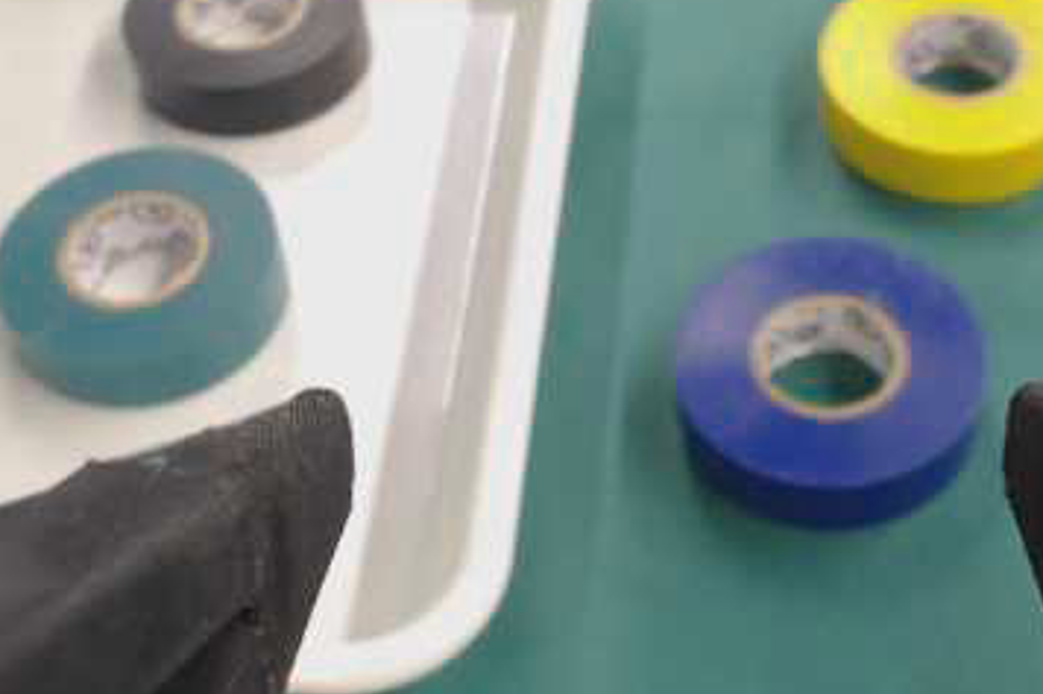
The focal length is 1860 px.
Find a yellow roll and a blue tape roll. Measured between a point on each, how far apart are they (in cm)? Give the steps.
Yellow roll: pixel (959, 68), depth ≈ 52.4 cm
Blue tape roll: pixel (804, 464), depth ≈ 42.3 cm
Gap across the image ≈ 11.8 cm
Depth gap = 52.4 − 42.3 = 10.1 cm
Distance = √(gap across the image² + depth gap²) = √(11.8² + 10.1²) = 15.5 cm
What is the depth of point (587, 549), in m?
0.433
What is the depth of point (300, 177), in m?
0.510
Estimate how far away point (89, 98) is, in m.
0.533
